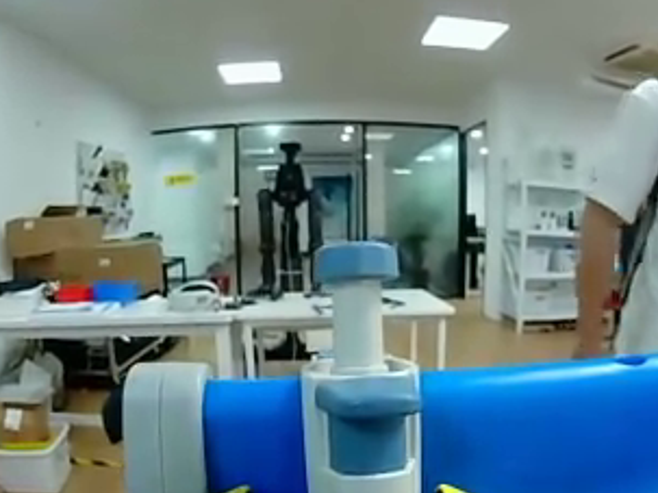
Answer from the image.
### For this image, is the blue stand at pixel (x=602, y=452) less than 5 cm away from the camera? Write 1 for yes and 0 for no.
0

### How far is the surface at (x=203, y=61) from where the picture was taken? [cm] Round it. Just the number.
412

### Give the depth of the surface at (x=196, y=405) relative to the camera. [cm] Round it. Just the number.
10

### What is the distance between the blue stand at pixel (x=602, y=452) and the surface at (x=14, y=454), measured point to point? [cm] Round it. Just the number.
201

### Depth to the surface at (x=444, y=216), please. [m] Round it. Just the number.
5.81

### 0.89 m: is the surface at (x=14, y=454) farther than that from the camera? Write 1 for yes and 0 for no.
1

